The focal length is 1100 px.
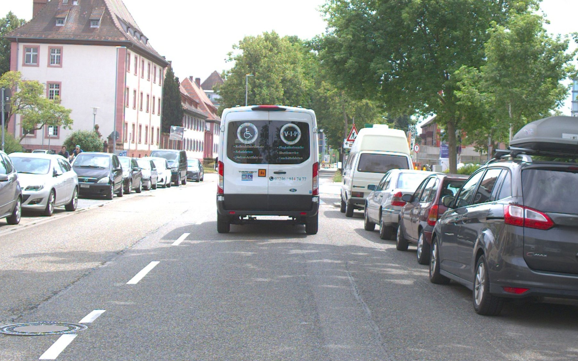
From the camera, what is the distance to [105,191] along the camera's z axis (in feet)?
121

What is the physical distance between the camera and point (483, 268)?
11.7 m

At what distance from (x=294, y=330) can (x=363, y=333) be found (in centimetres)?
61

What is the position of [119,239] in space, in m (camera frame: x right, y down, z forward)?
(-3.06, 1.05, 19.85)

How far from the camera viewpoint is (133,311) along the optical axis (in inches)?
423

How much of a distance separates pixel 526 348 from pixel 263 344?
229 cm

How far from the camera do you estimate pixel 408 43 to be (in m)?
44.8

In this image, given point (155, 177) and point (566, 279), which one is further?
point (155, 177)

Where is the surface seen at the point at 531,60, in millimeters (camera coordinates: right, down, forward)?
(7357, -3604, 33343)

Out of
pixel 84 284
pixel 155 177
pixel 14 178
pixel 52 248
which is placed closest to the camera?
pixel 84 284

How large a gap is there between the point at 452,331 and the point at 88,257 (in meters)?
7.71

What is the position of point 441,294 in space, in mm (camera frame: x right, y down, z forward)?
(1805, 1347, 13063)

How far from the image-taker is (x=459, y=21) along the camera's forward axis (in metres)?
42.2

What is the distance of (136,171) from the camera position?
141ft

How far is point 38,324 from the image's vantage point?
9854mm

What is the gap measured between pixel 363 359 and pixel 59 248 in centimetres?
1055

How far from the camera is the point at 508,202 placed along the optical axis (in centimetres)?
1152

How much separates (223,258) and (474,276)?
5.37 m

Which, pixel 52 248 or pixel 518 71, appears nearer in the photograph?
pixel 52 248

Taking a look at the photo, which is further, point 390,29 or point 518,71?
point 390,29

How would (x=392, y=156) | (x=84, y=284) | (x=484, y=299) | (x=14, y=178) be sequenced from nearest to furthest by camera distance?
1. (x=484, y=299)
2. (x=84, y=284)
3. (x=14, y=178)
4. (x=392, y=156)

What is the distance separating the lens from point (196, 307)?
11.0m

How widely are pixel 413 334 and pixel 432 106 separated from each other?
125 feet
